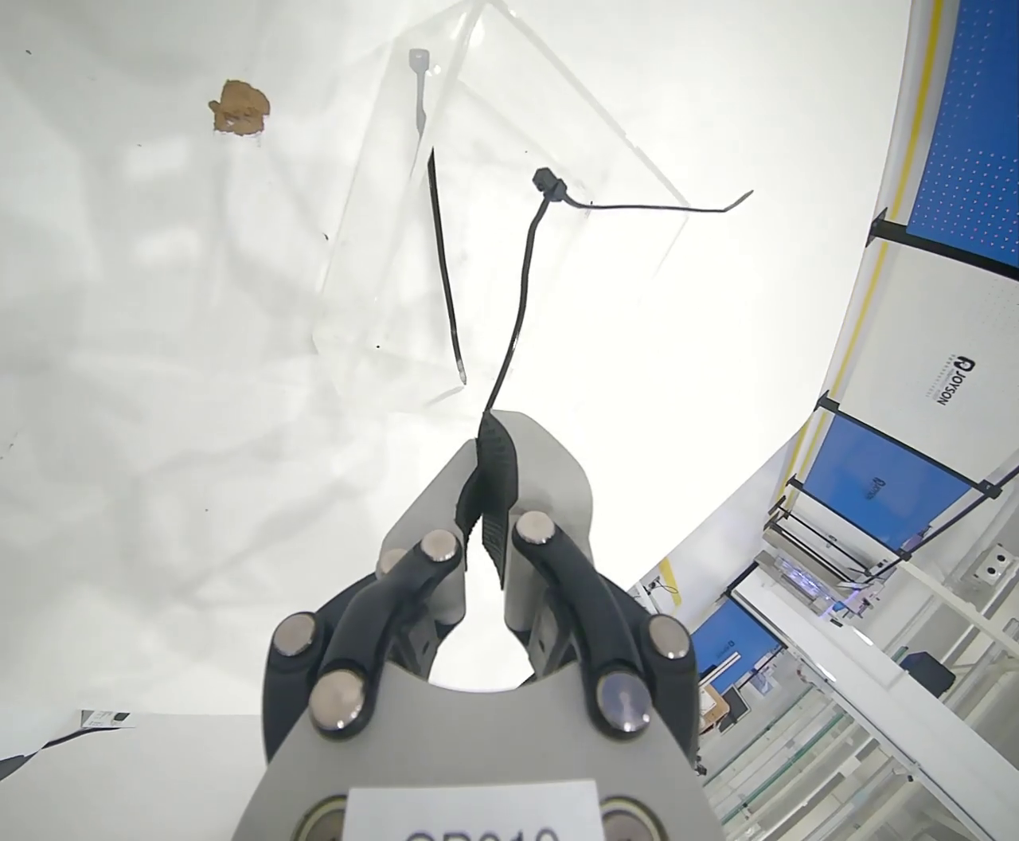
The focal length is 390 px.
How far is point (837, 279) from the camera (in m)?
0.337
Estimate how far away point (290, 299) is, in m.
0.125
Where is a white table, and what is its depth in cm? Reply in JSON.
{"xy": [144, 334], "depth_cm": 11.0}
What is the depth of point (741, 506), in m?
3.259
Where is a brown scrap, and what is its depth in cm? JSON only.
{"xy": [240, 107], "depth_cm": 9.3}
